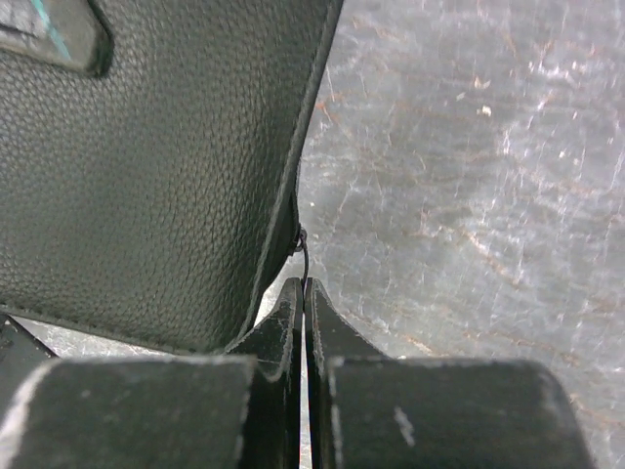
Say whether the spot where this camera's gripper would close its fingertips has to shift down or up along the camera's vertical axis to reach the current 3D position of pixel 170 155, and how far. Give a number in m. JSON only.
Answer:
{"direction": "up", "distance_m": 0.044}

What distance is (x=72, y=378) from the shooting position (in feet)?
0.11

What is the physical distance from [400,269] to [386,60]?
178 mm

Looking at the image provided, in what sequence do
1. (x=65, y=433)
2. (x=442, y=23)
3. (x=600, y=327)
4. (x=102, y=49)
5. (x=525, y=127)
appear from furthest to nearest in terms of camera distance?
1. (x=442, y=23)
2. (x=525, y=127)
3. (x=600, y=327)
4. (x=102, y=49)
5. (x=65, y=433)

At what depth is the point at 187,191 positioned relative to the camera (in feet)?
0.37

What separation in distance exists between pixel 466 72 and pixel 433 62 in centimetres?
2.8

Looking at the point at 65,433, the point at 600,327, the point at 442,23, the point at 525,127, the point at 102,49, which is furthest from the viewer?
the point at 442,23

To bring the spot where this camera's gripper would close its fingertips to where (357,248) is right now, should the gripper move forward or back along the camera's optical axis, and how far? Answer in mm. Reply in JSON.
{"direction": "forward", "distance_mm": 146}

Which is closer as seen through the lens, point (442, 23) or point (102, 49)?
point (102, 49)

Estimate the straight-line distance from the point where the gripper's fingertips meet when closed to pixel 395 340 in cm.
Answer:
15.3

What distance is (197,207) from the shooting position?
0.11 metres

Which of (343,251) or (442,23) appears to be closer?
(343,251)

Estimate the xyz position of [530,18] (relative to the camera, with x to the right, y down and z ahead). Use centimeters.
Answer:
(17.9, -17.7, 30.8)

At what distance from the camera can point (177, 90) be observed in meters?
0.11

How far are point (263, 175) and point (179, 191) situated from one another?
0.082ft

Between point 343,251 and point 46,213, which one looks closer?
point 46,213

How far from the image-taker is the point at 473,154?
29.4cm

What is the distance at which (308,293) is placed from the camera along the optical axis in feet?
0.42

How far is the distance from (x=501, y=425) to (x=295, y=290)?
102mm

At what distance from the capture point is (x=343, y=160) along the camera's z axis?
0.31 meters

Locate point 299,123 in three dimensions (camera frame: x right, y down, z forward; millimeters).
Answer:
(-3, -33, 111)

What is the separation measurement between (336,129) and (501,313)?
189 millimetres

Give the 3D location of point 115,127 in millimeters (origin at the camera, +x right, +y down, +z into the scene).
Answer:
(-56, -31, 109)

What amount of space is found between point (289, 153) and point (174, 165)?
0.111ft

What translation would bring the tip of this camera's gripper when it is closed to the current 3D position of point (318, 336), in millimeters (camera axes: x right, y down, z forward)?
(4, 3, -59)

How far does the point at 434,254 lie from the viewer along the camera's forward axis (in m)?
0.28

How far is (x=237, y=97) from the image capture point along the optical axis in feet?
0.35
